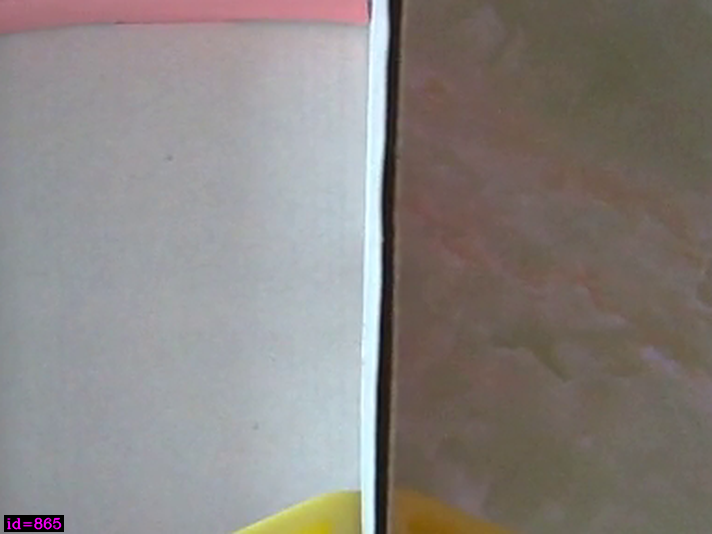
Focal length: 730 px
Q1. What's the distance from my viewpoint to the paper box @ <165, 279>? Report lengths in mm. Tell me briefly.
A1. Maybe 238 millimetres.

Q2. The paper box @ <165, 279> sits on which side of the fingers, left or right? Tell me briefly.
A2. Looks like left.

